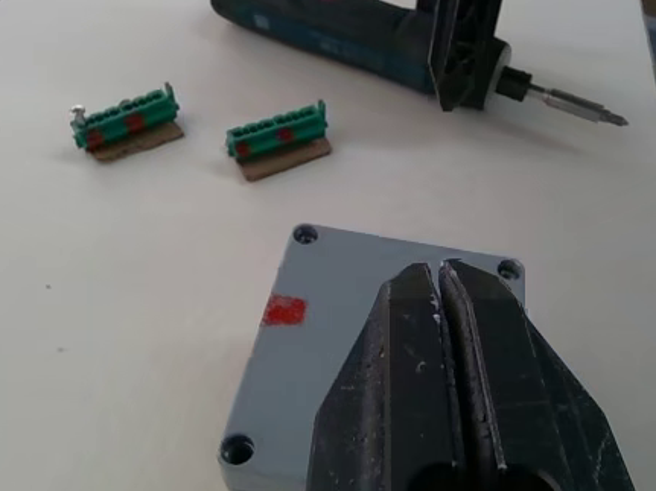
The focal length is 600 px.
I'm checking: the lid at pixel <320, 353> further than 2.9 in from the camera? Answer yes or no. Yes.
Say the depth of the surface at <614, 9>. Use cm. 38.5 cm.
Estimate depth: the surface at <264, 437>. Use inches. 5.9 in.
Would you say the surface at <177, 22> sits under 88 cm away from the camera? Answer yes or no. Yes.
